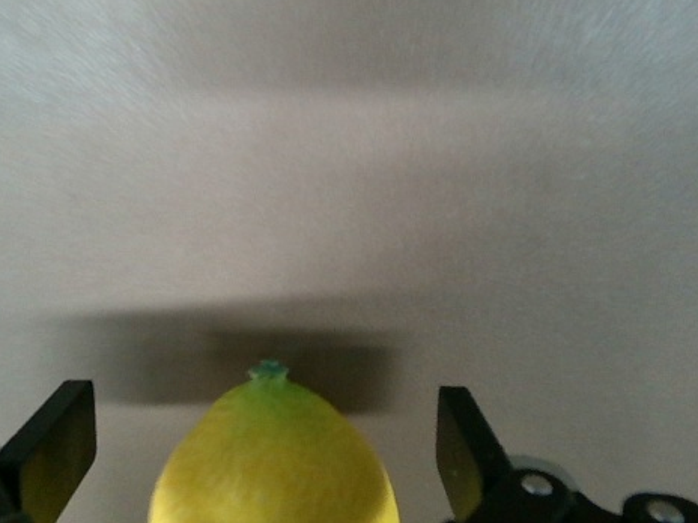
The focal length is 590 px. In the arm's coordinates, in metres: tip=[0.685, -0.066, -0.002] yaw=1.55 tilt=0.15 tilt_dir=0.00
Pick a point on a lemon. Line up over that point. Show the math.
Lemon: at (274, 469)
Going straight down, the gripper lands at: (267, 414)
Error right in the picture ≈ 0.004 m
Error up in the picture ≈ 0.012 m (as if seen from straight overhead; perspective puts the point's pixel below the landing spot)
Picture right, in the arm's axes = (cos(yaw), sin(yaw)) = (cos(1.55), sin(1.55)) = (0.021, 1.000)
Picture up, in the arm's axes = (-sin(yaw), cos(yaw)) = (-1.000, 0.021)
Move = error right × picture right + error up × picture up = 0.004 × (0.021, 1.000) + 0.012 × (-1.000, 0.021) = (-0.012, 0.004) m
New position = tip + move = (0.685, -0.066) + (-0.012, 0.004) = (0.673, -0.062) m
Distance to move = √((-0.012)² + 0.004²) = 0.013 m
Lined up before moving (within 0.02 m)? 0.013 < 0.02, so yes
